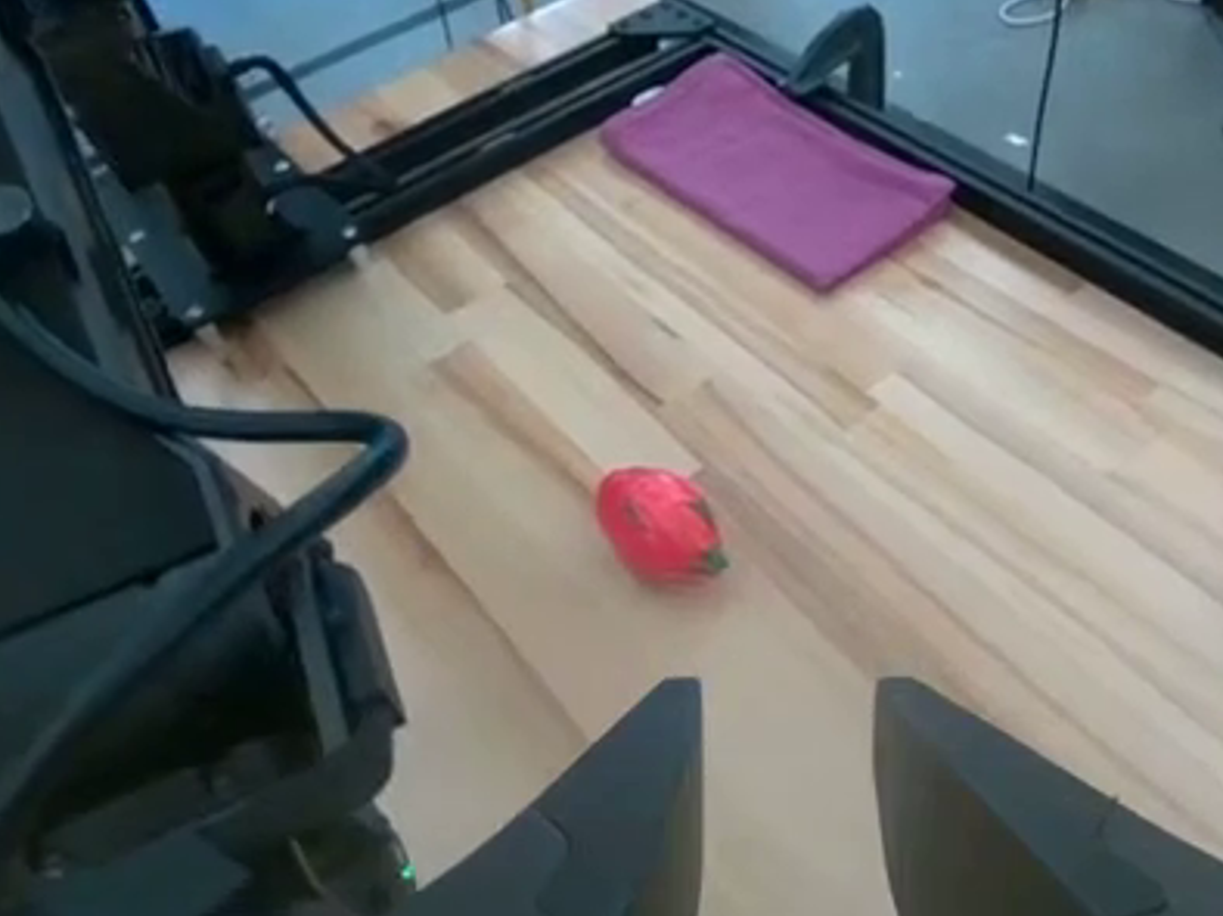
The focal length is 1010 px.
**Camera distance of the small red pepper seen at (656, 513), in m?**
approx. 0.460 m

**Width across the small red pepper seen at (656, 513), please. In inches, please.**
approx. 1.9 in

